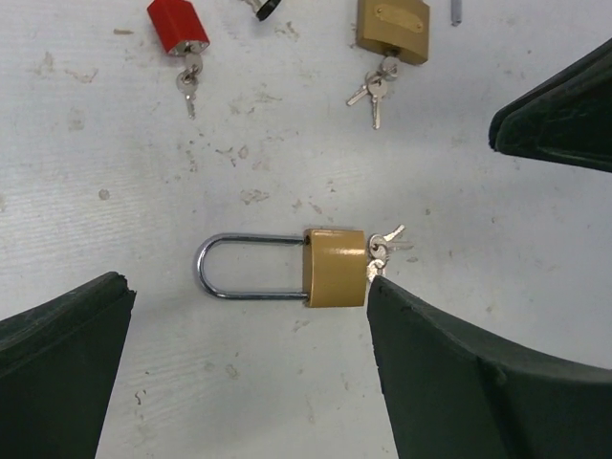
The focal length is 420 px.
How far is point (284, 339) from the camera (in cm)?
29.9
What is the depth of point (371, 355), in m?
0.324
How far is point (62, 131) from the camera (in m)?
0.256
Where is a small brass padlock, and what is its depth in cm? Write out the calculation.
Location: (337, 258)
Edges: (196, 268), (366, 268)
Apparent size = 366 - 196 = 170 px
True size ≈ 12.4 cm
Depth = focal length × true size / apparent size = 420 × 12.4 / 170 = 30.6 cm
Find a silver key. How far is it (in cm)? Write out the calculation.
Location: (186, 80)
Edges: (187, 71), (187, 110)
Apparent size = 110 - 71 = 39 px
True size ≈ 2.7 cm
Depth = focal length × true size / apparent size = 420 × 2.7 / 39 = 29.1 cm
